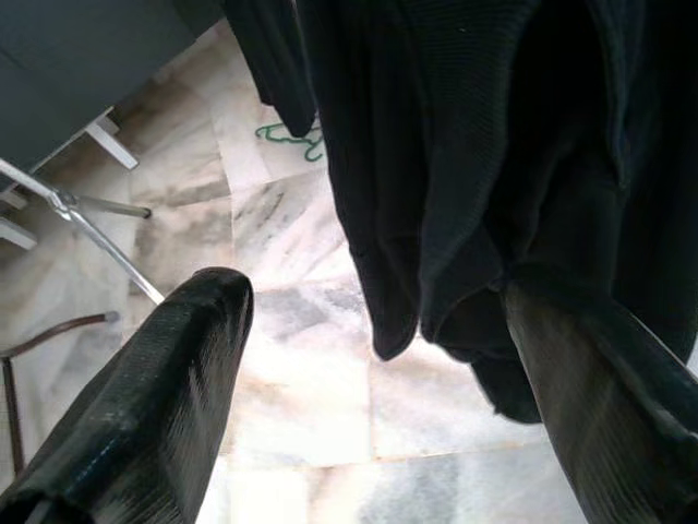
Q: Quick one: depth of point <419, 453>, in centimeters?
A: approximately 71.1 cm
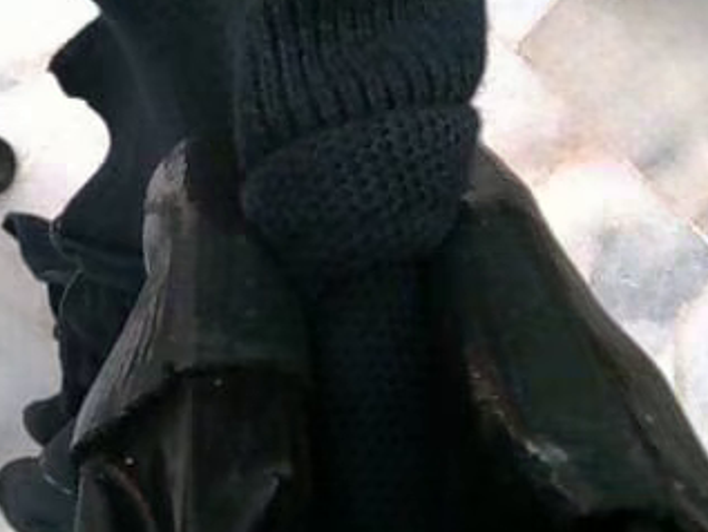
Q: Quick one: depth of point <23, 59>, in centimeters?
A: approximately 86.8 cm
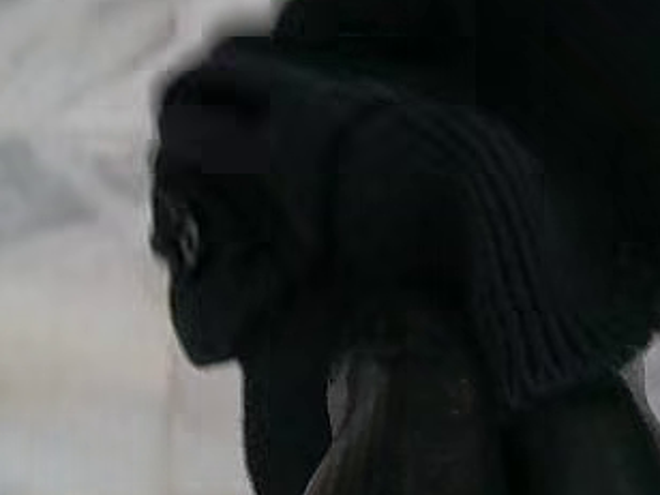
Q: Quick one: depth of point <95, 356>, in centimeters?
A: approximately 78.0 cm
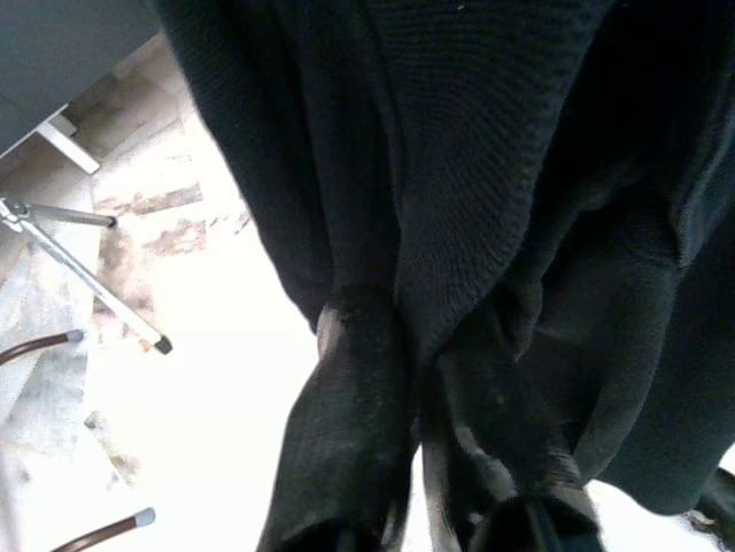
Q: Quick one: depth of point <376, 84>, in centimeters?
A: approximately 6.8 cm
